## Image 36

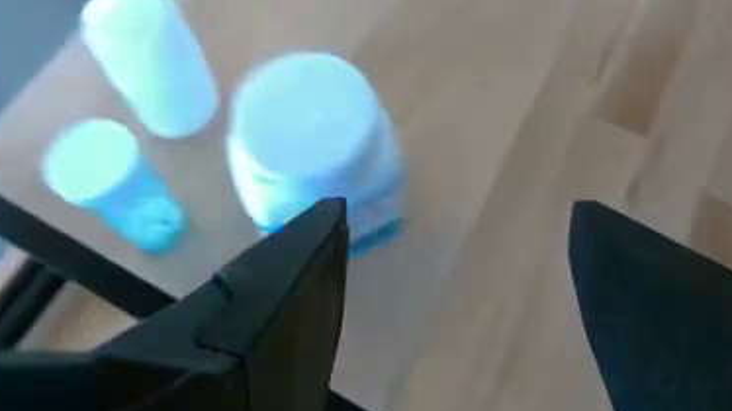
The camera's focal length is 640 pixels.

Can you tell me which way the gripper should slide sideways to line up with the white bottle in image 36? Left.
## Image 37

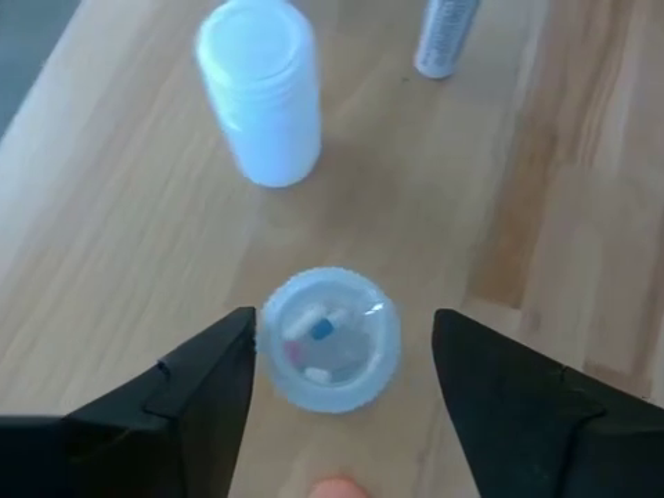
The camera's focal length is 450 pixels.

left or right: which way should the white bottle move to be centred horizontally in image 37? Left.
